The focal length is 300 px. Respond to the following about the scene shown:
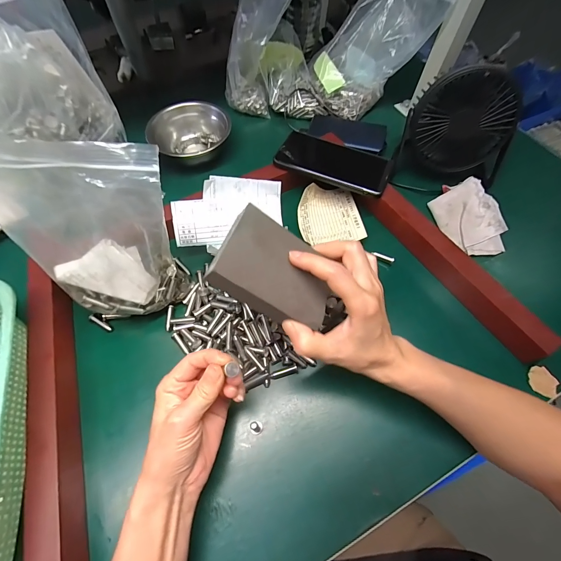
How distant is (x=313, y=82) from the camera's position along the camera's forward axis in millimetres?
530

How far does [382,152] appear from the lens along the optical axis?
0.504m

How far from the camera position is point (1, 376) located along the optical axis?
9.98 inches

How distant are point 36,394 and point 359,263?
32.5cm

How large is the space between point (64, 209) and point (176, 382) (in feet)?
0.554

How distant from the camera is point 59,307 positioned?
0.341 m

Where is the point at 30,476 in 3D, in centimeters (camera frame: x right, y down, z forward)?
(-21.2, 16.7, 25.4)

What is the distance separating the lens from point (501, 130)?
403mm

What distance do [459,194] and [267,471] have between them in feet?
1.388

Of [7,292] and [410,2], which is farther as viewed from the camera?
[410,2]

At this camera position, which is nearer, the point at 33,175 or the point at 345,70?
the point at 33,175

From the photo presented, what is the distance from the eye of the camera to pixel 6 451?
25.2 cm

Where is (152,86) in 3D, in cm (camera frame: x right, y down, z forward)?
(-25.1, -38.3, 58.8)

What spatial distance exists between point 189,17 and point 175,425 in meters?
0.776

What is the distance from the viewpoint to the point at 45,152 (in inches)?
8.25

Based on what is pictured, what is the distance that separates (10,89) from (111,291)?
200mm

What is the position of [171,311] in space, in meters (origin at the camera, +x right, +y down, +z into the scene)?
(-0.132, 0.038, 0.362)

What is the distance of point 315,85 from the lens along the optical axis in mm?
521

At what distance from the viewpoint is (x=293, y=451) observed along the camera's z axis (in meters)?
0.291

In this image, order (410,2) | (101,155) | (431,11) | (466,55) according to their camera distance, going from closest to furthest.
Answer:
(101,155), (431,11), (410,2), (466,55)

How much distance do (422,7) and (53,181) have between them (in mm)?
525

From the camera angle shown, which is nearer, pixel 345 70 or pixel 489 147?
pixel 489 147

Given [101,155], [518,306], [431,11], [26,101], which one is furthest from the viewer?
[431,11]
